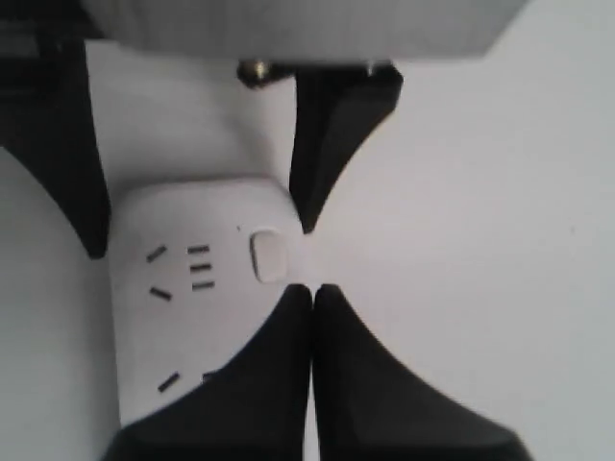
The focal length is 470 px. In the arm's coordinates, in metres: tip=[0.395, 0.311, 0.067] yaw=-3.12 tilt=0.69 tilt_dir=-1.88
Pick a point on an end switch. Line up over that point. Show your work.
End switch: at (270, 254)
Where the gripper would land: (255, 347)
Offset right in the image ≈ -0.001 m
Offset up in the image ≈ 0.033 m
Image right, in the arm's axes = (cos(yaw), sin(yaw)) = (cos(-3.12), sin(-3.12)) = (-1.000, -0.022)
Image up, in the arm's axes = (-sin(yaw), cos(yaw)) = (0.022, -1.000)
Move = offset right × image right + offset up × image up = -0.001 × (-1.000, -0.022) + 0.033 × (0.022, -1.000) = (0.002, -0.033) m
Target = tip + move = (0.395, 0.311) + (0.002, -0.033) = (0.397, 0.278) m
Distance to move = √(0.002² + (-0.033)²) = 0.033 m
Lined up already (within 0.02 m)? 0.033 ≥ 0.02, so no
